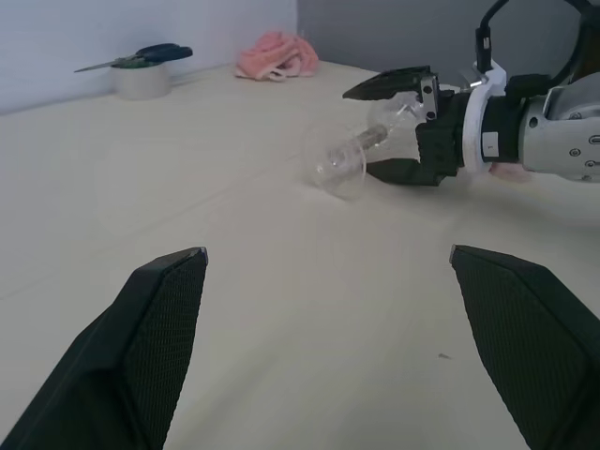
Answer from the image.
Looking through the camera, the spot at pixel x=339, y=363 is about 19.1 cm away.
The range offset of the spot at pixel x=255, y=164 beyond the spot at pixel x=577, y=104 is 15.2 cm.
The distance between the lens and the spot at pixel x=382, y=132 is 33.0 cm.
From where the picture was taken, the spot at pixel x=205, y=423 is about 16.4 cm away.
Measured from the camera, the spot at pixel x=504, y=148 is 25.2 cm away.
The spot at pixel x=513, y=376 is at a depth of 7.4 cm.
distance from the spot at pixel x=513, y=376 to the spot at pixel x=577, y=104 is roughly 21.8 cm
